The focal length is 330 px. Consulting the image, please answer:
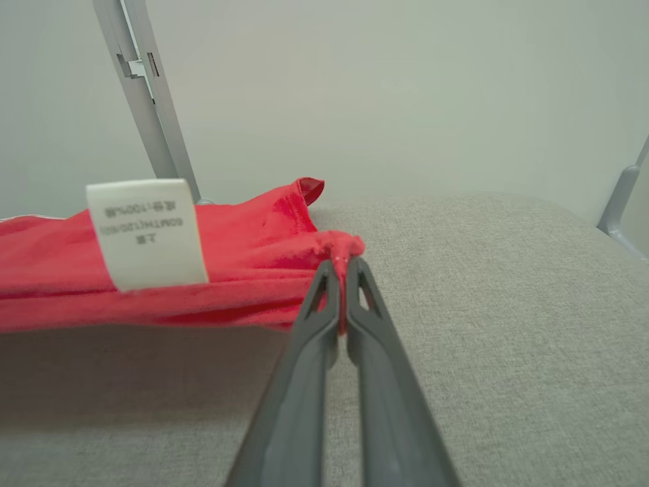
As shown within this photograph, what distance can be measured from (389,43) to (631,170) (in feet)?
2.06

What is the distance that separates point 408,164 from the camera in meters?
0.68

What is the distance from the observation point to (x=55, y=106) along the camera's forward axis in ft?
1.88

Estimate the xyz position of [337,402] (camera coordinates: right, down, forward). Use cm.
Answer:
(0.7, 8.5, 17.8)

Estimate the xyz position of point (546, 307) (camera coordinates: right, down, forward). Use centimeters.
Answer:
(15.6, 4.5, 23.0)

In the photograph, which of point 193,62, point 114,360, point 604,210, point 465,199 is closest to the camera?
point 114,360

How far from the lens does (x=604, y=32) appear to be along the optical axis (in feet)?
1.84

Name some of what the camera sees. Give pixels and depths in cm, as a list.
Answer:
- white rectangular care label [145,233]: 9.4 cm

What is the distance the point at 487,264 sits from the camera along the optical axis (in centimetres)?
26.9

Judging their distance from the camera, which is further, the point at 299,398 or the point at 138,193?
the point at 138,193

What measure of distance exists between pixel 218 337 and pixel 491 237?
246mm

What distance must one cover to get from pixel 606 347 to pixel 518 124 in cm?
57.6

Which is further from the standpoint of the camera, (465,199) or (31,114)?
(31,114)

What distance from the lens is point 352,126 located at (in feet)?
2.04

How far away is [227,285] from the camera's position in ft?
0.37

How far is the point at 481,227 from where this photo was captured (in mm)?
320

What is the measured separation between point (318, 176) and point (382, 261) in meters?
0.43

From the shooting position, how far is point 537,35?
55.8 cm
